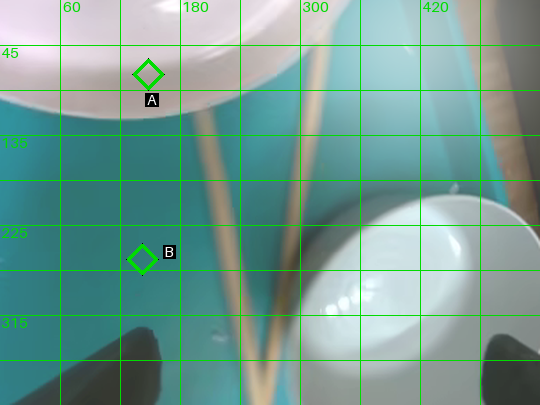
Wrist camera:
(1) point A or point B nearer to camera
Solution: The closer one is point A.
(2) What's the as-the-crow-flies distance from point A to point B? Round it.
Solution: Straight line: 7 centimeters.
